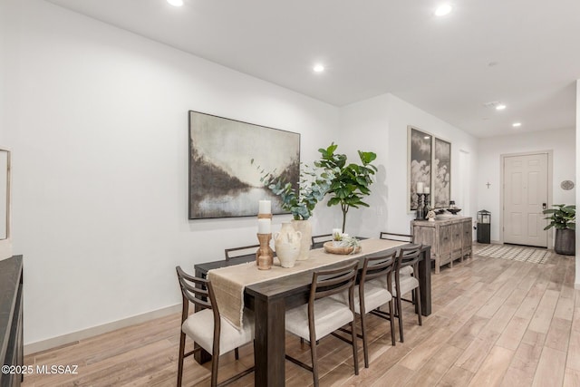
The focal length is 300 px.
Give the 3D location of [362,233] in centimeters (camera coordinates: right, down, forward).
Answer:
(118, 65, 488)

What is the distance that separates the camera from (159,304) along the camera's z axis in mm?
3092

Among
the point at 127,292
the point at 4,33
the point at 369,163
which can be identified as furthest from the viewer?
the point at 369,163

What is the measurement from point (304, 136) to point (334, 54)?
4.72ft

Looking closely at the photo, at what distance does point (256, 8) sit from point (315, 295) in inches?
92.9

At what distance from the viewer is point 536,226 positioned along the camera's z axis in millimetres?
7062

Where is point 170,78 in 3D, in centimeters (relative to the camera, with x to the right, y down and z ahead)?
(-126, -122, 316)

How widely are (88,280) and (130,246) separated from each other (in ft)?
1.43

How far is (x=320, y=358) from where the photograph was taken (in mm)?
2320

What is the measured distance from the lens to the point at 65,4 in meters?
2.49

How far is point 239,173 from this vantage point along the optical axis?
3.67 m

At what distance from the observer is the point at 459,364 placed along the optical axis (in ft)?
7.34

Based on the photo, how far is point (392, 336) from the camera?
8.18 ft

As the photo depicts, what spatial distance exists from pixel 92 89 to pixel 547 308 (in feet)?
17.1

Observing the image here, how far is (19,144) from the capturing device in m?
2.33

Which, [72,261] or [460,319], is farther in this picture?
[460,319]

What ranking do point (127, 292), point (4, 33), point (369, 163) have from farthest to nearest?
1. point (369, 163)
2. point (127, 292)
3. point (4, 33)

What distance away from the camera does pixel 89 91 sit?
2643 mm

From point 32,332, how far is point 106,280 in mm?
604

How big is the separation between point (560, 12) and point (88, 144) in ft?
13.8

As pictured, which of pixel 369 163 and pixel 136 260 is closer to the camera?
pixel 136 260

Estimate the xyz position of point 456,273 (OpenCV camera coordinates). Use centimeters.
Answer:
(268, 128, 479)

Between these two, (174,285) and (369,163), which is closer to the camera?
(174,285)
